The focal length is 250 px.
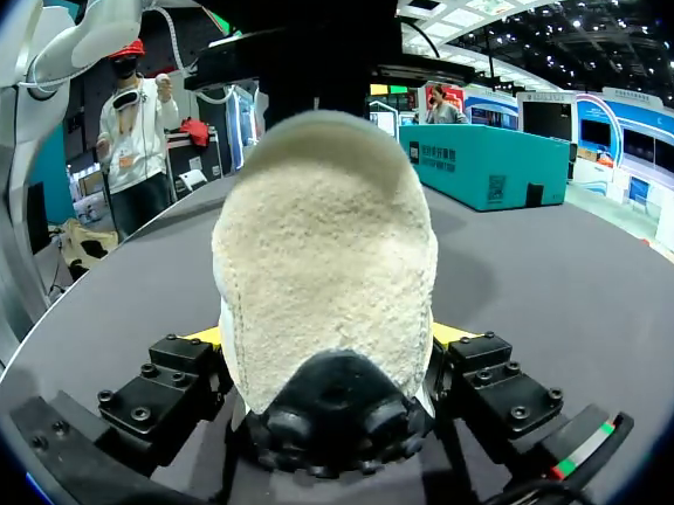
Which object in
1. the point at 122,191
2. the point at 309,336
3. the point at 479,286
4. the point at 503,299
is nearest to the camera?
the point at 309,336

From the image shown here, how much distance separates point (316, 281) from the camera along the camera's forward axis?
0.062m

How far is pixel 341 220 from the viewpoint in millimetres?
63

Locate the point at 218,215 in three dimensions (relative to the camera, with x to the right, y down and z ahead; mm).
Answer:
(-216, -65, 411)

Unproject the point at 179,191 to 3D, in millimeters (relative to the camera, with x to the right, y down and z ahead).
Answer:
(-1284, -484, 1683)

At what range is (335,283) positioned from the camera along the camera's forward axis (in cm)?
6.2

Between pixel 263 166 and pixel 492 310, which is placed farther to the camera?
pixel 492 310

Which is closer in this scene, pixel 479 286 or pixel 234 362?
pixel 234 362

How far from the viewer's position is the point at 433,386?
8.1 cm

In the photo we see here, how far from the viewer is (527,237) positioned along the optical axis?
26.0 cm

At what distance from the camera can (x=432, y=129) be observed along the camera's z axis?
440 mm

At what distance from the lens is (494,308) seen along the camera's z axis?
161 mm

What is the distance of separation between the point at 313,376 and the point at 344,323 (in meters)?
0.016

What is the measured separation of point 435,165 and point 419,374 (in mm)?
486

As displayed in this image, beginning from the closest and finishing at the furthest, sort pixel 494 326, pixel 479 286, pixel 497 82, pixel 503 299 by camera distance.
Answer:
pixel 494 326 < pixel 503 299 < pixel 479 286 < pixel 497 82

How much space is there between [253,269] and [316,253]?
0.058 feet

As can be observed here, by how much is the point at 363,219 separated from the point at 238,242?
1.35 inches

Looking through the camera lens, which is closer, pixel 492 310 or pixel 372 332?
pixel 372 332

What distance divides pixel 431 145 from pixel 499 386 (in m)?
0.508

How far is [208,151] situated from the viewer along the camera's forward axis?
2142 mm

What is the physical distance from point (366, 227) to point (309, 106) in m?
0.064

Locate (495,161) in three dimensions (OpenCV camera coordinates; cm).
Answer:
(25.4, -13.8, 31.6)

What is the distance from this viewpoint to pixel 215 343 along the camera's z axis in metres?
0.081
